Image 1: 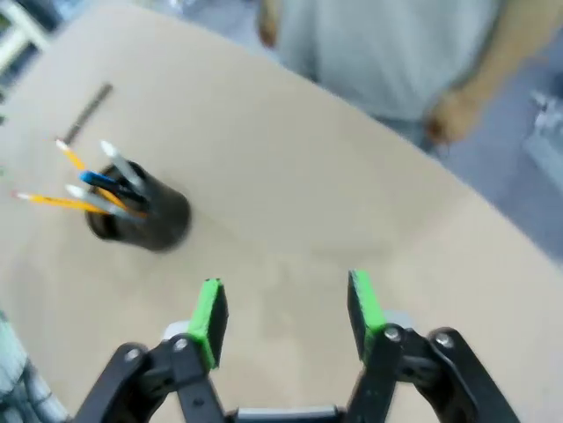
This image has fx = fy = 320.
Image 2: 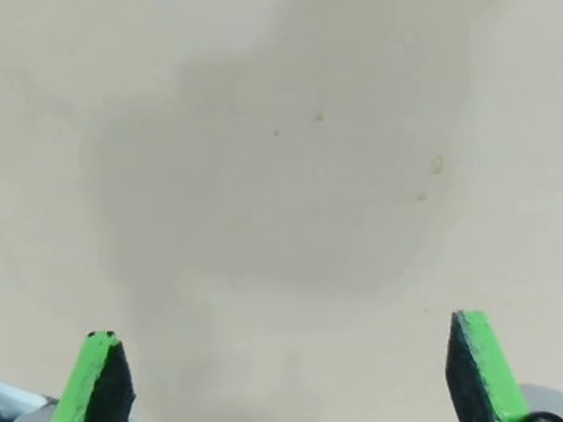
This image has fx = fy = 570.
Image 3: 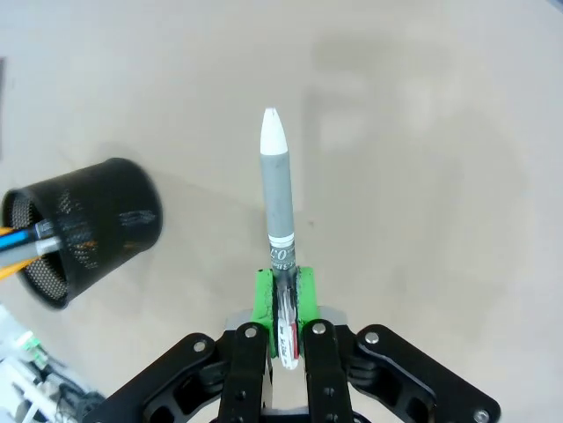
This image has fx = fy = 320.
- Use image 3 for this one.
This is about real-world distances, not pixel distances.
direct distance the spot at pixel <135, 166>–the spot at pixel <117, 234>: 5.9 centimetres
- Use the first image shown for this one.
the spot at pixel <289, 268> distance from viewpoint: 34.0 centimetres
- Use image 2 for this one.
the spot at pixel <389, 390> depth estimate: 41.1 centimetres
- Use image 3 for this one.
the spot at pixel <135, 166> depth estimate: 22.3 centimetres
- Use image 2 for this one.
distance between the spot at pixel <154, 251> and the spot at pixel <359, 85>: 16.7 centimetres
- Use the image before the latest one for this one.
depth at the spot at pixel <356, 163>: 33.1 centimetres
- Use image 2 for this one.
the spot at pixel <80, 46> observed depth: 30.3 centimetres
